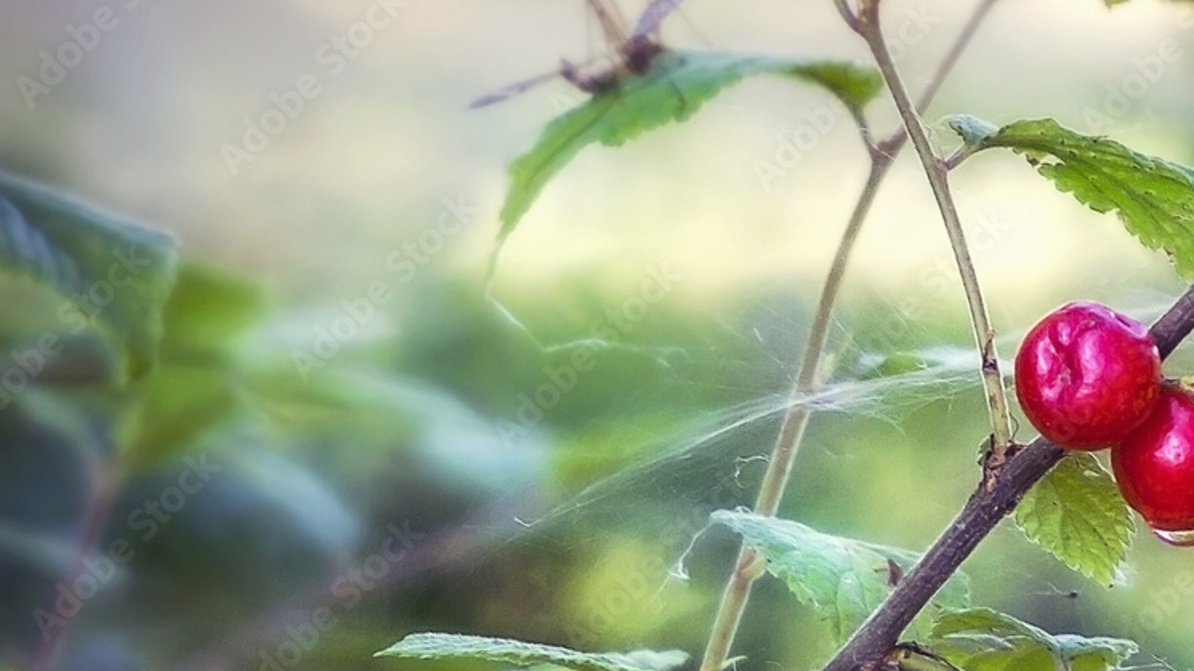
| nearer the camera, the dragonfly-like insect near [617, 52] or the red cherry near [1186, 466] | red cherry |
| the sunlit leaf near [1153, 210]-the spot at pixel [697, 268] closer to camera | sunlit leaf near [1153, 210] |
| front-most of the spot at pixel [32, 218], the pair of red cherries near [1137, 418] | pair of red cherries near [1137, 418] |
| the spot at pixel [431, 614] camera distance (centimetres) | 28 |
| camera range to the spot at pixel [1180, 226] (centimetres) | 17 |
| distance between the red cherry near [1186, 466] and the dragonfly-like insect near [617, 52] (centimetres) | 7 |
| real distance the sunlit leaf near [1153, 210] to the pair of red cherries near [1137, 418] (centimetres) | 2 |
